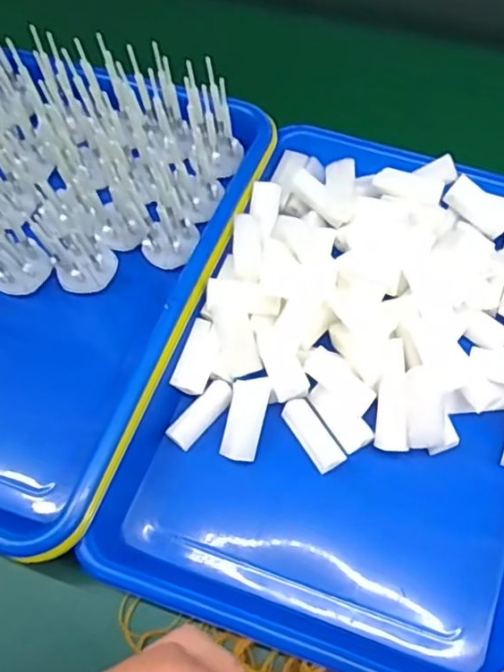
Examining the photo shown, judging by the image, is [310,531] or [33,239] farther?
[33,239]

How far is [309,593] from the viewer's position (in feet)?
1.040

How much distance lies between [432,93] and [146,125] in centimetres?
145.3

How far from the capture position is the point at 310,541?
0.329m

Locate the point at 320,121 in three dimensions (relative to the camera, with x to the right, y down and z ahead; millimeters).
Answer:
(187, -573, 1651)

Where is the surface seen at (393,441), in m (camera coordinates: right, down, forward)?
(0.082, 0.061, 0.336)

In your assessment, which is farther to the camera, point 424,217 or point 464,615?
point 424,217

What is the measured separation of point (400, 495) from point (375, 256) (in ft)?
0.496

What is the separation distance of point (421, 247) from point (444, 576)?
7.94 inches

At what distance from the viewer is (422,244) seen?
1.259 feet

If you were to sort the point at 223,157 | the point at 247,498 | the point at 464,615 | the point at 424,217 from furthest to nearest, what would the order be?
the point at 223,157 → the point at 424,217 → the point at 247,498 → the point at 464,615

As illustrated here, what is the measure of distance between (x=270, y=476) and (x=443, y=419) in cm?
10.6

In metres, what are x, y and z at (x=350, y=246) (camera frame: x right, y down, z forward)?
(0.066, -0.059, 0.397)

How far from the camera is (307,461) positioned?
345 millimetres

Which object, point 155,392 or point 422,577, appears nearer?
point 422,577

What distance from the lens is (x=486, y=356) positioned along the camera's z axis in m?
0.354

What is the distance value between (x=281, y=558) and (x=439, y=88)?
5.357 ft

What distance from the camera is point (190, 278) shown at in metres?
0.373

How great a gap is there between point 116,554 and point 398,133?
5.375 ft

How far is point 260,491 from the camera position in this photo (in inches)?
13.60

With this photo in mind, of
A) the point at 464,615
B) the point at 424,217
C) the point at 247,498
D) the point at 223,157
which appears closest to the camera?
the point at 464,615

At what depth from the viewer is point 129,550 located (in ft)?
1.059

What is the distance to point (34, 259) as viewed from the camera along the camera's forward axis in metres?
0.410
